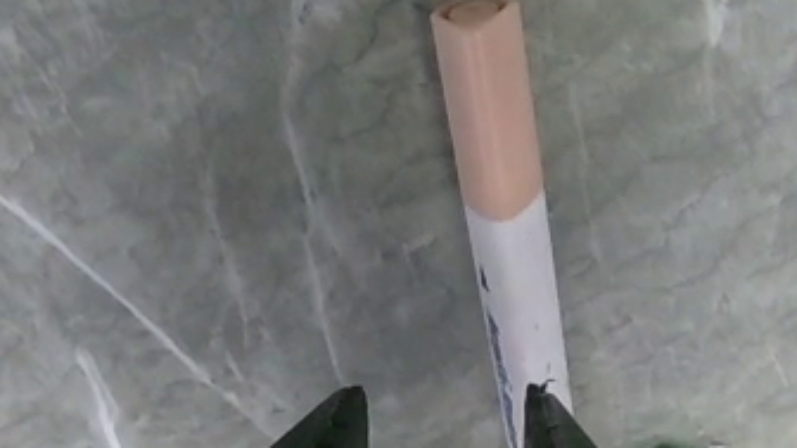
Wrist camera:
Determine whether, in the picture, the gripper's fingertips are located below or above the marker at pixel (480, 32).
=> The gripper's fingertips appear below the marker at pixel (480, 32) in the picture.
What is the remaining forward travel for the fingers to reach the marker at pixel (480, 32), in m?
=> Around 0.025 m forward.
